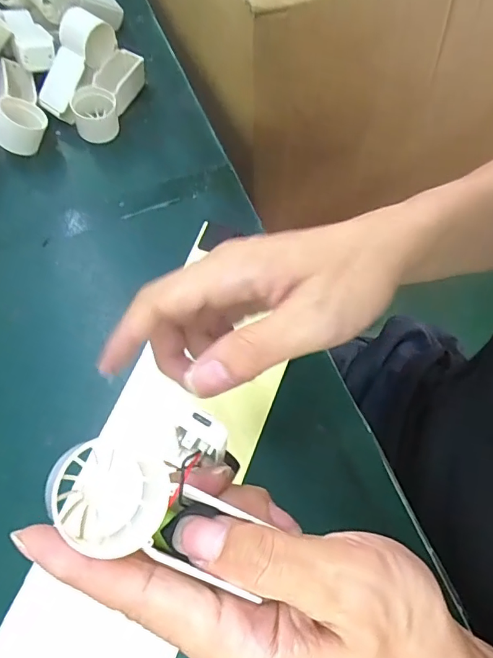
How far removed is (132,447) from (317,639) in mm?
105

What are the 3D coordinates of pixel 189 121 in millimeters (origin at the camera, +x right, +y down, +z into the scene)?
(-57, -208, 478)

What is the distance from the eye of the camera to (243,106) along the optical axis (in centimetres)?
48.9

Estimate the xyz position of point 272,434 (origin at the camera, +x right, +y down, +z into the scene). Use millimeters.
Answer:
(19, 74, 337)

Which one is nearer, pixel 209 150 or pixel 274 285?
pixel 274 285

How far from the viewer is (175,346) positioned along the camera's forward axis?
0.259 metres

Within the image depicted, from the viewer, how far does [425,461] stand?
0.411 metres

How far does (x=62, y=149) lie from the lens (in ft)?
1.508

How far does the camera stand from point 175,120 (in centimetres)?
48.2

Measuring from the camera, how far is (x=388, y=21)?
41.0 centimetres

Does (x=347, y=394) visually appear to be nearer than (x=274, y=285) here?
No

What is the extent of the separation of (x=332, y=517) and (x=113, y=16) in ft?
1.774

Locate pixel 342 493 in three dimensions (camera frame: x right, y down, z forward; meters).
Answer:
(0.067, 0.114, 0.333)

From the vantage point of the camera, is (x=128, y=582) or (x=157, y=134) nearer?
(x=128, y=582)

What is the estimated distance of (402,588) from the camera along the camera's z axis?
0.169 metres

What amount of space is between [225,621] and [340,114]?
0.490 meters

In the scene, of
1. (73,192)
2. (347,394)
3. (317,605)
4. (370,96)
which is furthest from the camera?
(370,96)

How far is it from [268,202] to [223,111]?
0.126m

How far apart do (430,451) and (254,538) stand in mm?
281

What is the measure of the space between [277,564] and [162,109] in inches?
17.98

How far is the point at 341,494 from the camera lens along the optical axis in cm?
33.2

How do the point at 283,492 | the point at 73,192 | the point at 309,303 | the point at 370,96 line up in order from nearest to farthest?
1. the point at 309,303
2. the point at 283,492
3. the point at 73,192
4. the point at 370,96

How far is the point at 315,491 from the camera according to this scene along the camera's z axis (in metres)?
0.328
